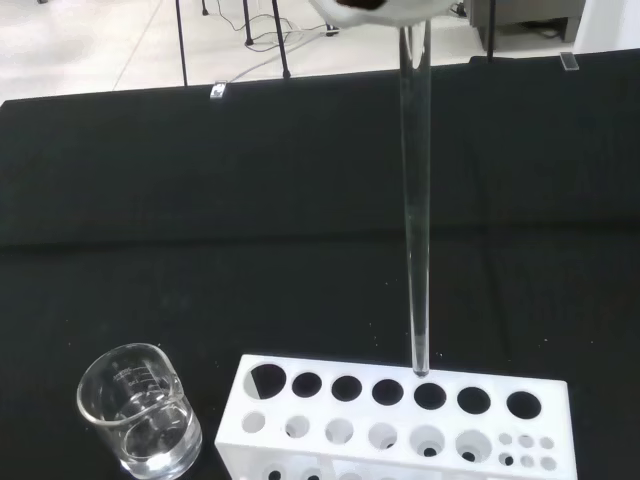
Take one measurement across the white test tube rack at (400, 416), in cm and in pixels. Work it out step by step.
True size ≈ 23.4 cm
Edges: (222, 417), (570, 417)
Size in the image = 570 - 222 = 348 px
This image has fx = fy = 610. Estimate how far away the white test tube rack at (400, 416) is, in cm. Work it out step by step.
Depth = focal length * true size / size in the image = 610 * 23.4 / 348 = 41.0 cm
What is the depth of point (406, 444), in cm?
39.7
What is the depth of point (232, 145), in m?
0.812
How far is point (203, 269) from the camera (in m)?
0.653
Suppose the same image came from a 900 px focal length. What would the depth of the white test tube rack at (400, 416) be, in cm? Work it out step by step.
Depth = focal length * true size / size in the image = 900 * 23.4 / 348 = 60.5 cm
